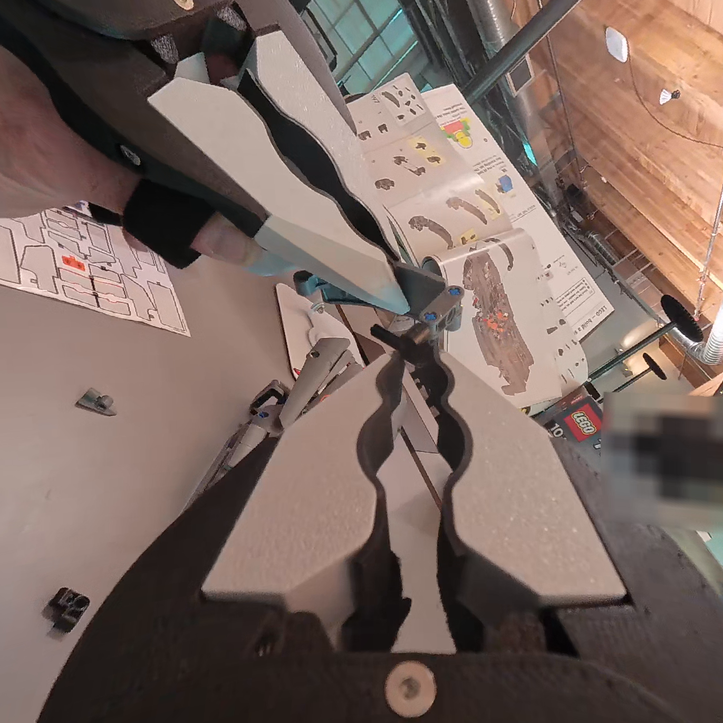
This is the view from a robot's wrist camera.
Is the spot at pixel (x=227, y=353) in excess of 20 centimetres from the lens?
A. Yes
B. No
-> A
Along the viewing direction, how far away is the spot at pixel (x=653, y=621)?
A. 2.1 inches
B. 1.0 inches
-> A
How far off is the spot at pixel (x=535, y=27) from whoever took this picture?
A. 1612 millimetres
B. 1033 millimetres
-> B
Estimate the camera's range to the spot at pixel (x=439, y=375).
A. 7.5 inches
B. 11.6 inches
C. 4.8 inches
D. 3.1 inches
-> C
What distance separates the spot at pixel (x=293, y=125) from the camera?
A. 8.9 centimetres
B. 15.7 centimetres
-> B
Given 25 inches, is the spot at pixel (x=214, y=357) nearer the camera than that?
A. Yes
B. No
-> A
